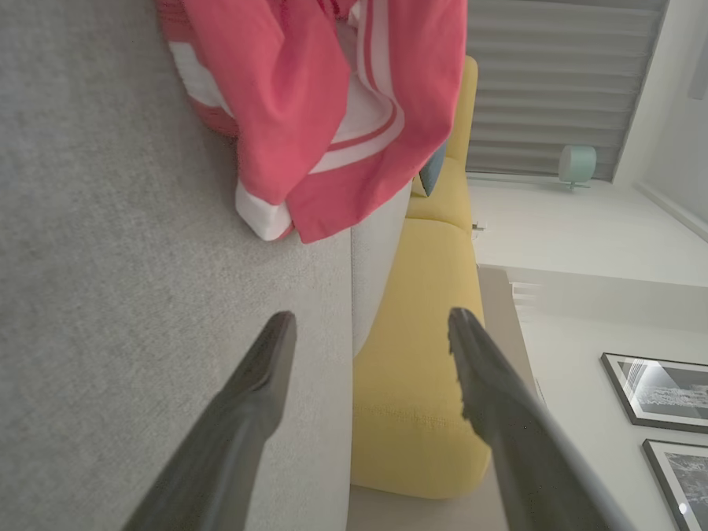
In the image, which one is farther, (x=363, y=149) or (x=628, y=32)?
(x=628, y=32)

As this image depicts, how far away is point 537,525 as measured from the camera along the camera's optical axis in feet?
0.18

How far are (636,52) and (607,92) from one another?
1.114 feet

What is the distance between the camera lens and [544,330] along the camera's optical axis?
77.95 inches

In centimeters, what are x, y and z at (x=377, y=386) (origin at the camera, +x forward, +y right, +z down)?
(84.8, 5.2, 27.2)

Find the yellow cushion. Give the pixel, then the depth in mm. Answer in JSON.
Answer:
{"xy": [418, 398], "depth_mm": 824}

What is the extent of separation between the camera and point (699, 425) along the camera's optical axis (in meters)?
1.39

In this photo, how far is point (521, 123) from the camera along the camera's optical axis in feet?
11.30

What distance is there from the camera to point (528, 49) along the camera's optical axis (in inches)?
125.40

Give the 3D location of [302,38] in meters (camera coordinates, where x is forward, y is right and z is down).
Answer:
(0.135, -0.017, -0.078)

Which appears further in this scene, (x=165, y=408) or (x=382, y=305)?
(x=382, y=305)

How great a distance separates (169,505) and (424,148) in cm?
16.6

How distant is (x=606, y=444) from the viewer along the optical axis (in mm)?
1360

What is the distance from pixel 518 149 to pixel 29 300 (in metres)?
3.95

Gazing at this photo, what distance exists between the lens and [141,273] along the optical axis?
132 millimetres

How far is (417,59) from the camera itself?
0.15 m

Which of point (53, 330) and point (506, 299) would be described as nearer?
point (53, 330)

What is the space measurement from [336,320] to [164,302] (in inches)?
9.62
